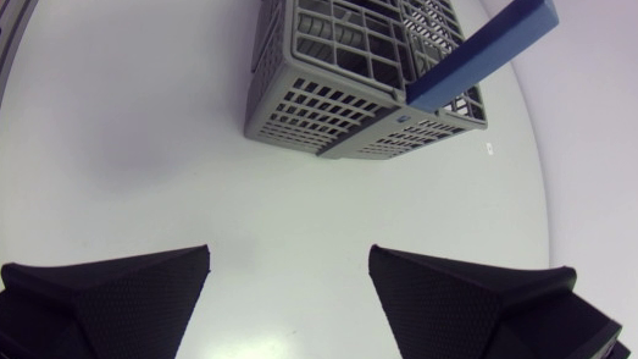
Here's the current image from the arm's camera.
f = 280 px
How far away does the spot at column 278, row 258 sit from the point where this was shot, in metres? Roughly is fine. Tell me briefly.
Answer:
The spot at column 278, row 258 appears at a camera distance of 0.21 metres.
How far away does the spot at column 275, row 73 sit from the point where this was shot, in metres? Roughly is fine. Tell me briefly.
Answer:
The spot at column 275, row 73 appears at a camera distance of 0.13 metres.
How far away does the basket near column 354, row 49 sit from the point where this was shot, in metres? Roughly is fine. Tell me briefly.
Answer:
The basket near column 354, row 49 appears at a camera distance of 0.12 metres.
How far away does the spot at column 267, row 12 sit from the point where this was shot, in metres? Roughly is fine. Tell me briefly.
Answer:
The spot at column 267, row 12 appears at a camera distance of 0.19 metres.
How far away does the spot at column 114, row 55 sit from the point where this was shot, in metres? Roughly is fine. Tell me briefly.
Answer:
The spot at column 114, row 55 appears at a camera distance of 0.18 metres.
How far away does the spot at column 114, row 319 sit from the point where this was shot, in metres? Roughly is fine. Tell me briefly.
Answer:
The spot at column 114, row 319 appears at a camera distance of 0.04 metres.
